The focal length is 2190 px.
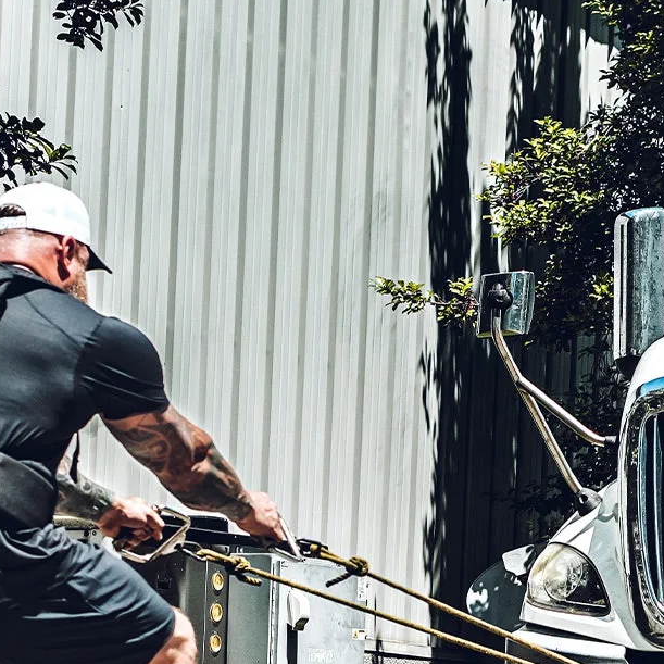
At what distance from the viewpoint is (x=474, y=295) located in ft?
28.3

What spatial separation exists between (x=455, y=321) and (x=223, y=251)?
7.31ft

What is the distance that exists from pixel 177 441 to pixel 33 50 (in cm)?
919

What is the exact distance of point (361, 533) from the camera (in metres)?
16.2

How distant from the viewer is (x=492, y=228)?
17022 mm

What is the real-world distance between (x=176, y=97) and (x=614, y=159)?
3.16 m

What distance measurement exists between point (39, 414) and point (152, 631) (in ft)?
1.93

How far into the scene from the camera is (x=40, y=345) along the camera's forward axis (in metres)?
5.12

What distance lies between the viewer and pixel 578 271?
15.8m

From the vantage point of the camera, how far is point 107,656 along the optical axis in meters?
5.08

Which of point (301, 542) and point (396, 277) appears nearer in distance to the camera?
point (301, 542)

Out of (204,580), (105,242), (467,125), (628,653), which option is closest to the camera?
(628,653)

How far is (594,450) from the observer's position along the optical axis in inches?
621

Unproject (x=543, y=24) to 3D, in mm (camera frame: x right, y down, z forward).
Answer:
(1726, -2506, 18135)

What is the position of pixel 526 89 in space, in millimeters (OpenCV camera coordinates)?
(1561, -1945, 17833)

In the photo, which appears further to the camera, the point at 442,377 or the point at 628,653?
the point at 442,377

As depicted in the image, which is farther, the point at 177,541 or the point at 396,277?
the point at 396,277

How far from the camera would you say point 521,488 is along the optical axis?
1700 cm

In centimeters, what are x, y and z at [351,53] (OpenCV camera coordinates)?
(14, -207, 1650)

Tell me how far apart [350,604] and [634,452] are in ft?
4.93

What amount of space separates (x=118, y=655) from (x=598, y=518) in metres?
2.72

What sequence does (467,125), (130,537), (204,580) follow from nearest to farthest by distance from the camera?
(130,537)
(204,580)
(467,125)

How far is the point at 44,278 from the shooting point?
5385mm
